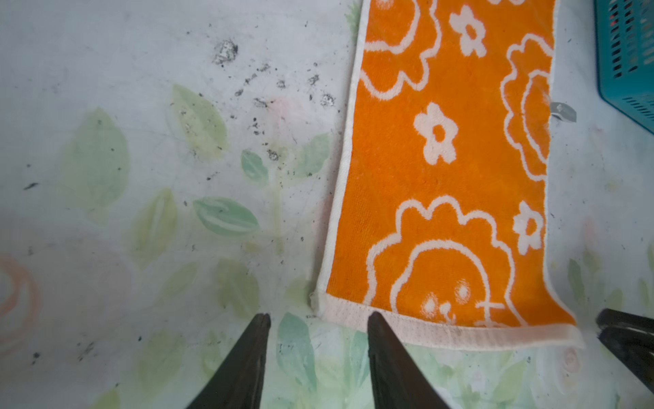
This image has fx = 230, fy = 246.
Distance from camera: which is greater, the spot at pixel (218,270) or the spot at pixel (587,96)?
The spot at pixel (587,96).
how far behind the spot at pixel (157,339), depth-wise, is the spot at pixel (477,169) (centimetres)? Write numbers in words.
Nine centimetres.
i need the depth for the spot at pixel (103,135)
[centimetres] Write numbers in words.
Twelve centimetres.
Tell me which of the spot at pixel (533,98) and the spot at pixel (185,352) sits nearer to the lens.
The spot at pixel (185,352).
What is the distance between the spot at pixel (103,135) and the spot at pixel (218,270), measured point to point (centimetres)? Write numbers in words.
Nine centimetres.
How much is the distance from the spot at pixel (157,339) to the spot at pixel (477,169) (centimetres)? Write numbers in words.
Twenty-six centimetres.
